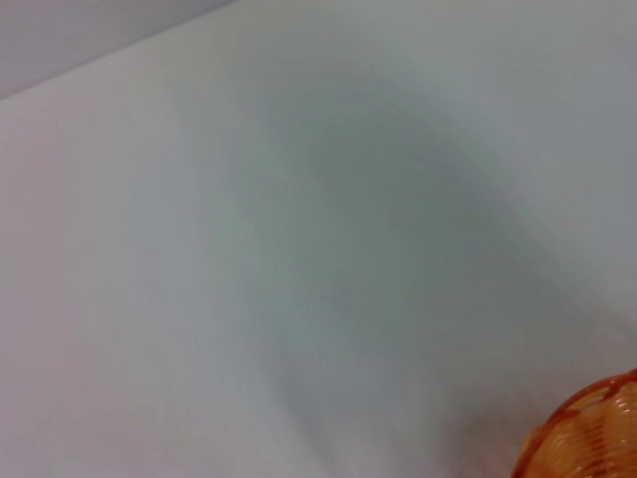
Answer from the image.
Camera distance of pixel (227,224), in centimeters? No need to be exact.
I'd say 28 centimeters.
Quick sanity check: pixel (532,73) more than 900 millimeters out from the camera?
no
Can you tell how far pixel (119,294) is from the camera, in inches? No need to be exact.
Approximately 10 inches.
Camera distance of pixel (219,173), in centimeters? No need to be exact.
Depth: 29 centimeters.
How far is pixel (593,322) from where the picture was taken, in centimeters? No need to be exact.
It's 28 centimeters away.
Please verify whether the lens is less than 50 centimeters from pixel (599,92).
yes
